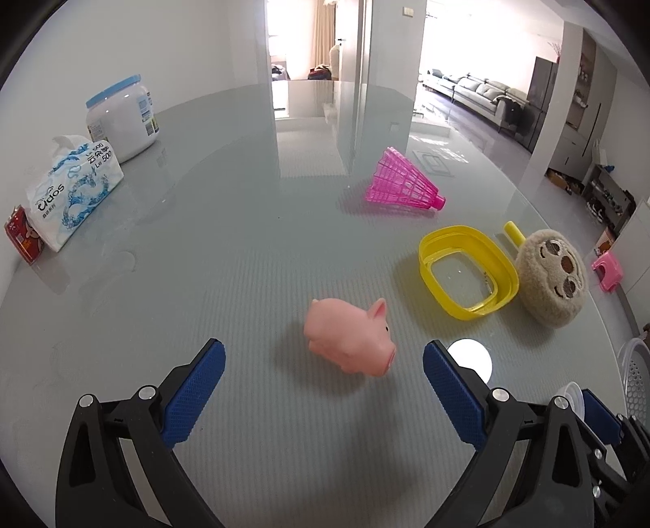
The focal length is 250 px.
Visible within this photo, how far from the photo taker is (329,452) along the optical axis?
0.10 m

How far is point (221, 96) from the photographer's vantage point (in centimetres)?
59.4

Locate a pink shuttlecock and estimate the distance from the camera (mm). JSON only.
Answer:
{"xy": [402, 185], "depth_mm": 194}

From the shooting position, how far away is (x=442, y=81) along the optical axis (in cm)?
395.5

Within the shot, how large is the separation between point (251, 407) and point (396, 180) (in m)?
0.19

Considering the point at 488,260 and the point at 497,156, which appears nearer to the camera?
the point at 488,260

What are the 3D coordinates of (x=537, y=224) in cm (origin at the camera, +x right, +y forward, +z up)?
(26.1, 21.9, 5.8)

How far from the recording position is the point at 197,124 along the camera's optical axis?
40.6cm

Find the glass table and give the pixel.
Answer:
[244,244]

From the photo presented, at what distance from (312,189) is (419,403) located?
0.20 metres

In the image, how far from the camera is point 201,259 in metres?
0.17

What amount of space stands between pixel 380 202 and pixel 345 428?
0.580 ft

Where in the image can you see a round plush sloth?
(555, 280)

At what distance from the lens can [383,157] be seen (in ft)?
0.62

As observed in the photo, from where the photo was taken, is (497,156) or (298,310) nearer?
(298,310)

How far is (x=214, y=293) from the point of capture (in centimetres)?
15.7

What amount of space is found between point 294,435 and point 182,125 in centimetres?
59.6

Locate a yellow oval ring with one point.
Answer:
(467, 270)

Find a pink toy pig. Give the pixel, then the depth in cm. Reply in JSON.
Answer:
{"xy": [349, 339], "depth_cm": 10.6}

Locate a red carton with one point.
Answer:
[22, 240]

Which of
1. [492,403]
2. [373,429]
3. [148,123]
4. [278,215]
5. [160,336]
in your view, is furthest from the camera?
[148,123]

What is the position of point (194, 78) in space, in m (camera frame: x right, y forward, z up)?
(-0.893, 1.143, 1.325)

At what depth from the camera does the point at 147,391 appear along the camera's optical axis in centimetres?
6.1
